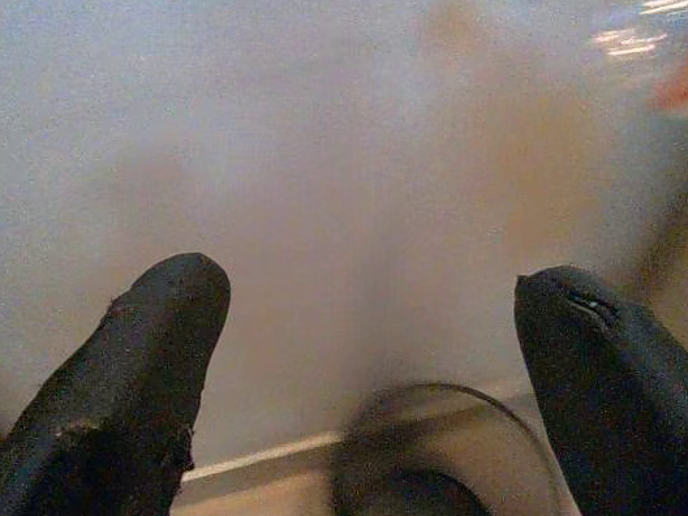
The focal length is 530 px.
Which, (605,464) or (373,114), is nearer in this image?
(605,464)

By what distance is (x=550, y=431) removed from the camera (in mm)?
89

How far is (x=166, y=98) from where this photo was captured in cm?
34.1

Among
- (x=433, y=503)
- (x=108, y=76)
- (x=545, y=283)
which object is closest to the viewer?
(x=545, y=283)

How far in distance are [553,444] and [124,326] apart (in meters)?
0.070

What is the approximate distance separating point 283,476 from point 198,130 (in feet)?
2.147

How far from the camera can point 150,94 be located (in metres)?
0.336

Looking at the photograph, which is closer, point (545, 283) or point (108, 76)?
point (545, 283)

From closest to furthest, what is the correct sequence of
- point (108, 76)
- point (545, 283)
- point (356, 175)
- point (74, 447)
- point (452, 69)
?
point (74, 447) → point (545, 283) → point (108, 76) → point (452, 69) → point (356, 175)

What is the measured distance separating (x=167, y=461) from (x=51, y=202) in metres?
0.363

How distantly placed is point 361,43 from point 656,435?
331mm

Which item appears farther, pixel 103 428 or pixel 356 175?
pixel 356 175

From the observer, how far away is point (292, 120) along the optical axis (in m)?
0.381

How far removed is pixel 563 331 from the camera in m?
0.085

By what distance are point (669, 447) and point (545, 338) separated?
0.030 m

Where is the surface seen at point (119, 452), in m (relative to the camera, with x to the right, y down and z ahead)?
(-0.026, 0.023, 0.061)

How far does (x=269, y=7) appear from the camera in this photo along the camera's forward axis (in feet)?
1.038

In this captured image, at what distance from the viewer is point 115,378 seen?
0.063 meters

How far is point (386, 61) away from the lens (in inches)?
14.39

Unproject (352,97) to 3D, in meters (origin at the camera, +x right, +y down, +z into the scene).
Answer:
(0.006, -0.116, 0.379)

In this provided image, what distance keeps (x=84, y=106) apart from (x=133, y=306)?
1.002 feet

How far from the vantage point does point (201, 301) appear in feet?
0.291

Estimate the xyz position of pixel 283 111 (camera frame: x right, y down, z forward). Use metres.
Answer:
(-0.044, -0.105, 0.373)
